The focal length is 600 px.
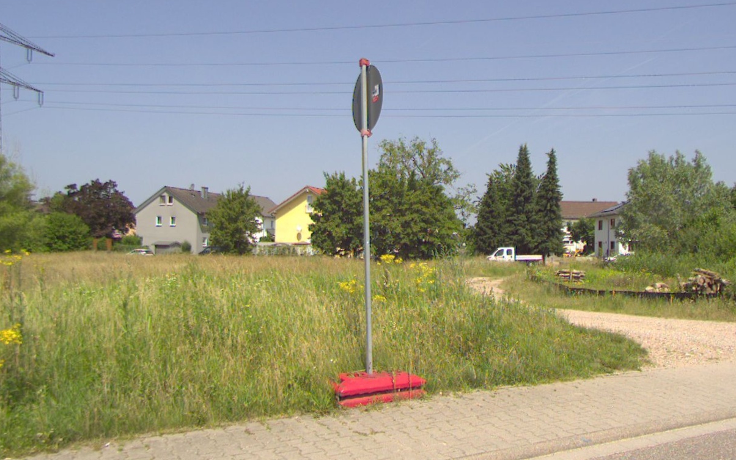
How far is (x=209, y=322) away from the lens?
5.83 metres

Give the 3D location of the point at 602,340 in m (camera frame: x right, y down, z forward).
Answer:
(2.94, 1.33, 7.45)

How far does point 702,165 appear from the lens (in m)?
41.6

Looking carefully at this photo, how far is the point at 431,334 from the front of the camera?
692 centimetres

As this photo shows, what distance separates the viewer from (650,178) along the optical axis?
42.0 metres

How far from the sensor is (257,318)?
6.34 m

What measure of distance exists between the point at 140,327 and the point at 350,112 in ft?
8.93

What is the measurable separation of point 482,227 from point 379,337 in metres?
64.7

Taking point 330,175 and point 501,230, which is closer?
point 330,175

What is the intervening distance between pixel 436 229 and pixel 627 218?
1734 cm

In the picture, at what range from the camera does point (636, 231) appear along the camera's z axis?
43.5m

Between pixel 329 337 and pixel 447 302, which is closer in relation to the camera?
pixel 329 337

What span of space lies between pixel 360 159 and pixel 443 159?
7020 cm

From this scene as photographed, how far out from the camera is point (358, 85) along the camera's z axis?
547 centimetres

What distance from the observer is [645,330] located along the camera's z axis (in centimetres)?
880

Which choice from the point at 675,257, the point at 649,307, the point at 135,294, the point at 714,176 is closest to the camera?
the point at 135,294

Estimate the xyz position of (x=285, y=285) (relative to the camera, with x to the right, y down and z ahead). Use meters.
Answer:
(-1.14, 0.75, 8.43)

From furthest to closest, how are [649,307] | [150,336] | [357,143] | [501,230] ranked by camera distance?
[501,230] → [649,307] → [150,336] → [357,143]

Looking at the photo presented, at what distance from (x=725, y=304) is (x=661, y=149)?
35186 mm

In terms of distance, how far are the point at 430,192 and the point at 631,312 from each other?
4613 cm

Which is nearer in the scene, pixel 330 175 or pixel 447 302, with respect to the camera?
pixel 447 302

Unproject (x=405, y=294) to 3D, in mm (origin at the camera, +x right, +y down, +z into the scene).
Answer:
(558, 909, 8858)

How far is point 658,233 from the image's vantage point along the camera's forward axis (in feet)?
136
